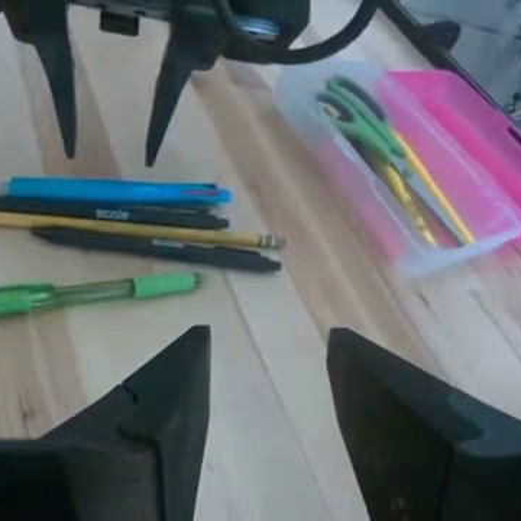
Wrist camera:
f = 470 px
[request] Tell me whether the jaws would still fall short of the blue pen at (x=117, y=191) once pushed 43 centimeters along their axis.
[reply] nope
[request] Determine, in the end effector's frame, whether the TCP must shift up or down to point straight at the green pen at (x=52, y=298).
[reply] You'd move down.
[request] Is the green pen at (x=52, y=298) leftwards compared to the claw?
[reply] yep
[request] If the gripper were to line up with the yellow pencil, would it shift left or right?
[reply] From what I can see, left.
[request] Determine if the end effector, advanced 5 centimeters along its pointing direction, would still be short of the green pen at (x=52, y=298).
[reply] yep
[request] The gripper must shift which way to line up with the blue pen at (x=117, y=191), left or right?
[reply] Going by the photo, left.
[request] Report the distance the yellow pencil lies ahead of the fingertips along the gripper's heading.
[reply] The yellow pencil is 16.3 centimeters ahead.
